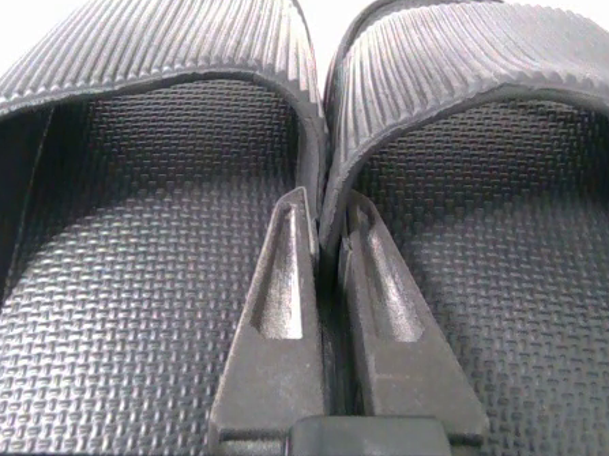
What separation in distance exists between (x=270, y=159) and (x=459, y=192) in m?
0.064

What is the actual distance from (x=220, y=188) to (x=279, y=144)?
0.025m

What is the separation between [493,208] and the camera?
15.0 centimetres

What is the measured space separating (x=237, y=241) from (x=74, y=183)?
6.1cm

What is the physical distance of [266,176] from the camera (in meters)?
0.149

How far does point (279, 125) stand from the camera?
15.4 centimetres

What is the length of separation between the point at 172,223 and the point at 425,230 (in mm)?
81

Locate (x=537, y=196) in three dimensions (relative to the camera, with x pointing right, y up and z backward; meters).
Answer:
(0.079, 0.011, -0.152)

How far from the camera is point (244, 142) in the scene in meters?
0.152

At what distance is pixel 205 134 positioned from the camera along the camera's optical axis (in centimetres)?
15.3

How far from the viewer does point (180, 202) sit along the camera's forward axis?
0.145 metres

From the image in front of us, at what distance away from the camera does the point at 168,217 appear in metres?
0.142

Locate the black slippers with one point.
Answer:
[145, 296]

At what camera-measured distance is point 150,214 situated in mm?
143

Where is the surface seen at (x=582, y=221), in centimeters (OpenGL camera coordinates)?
(9.2, 0.2, -14.9)
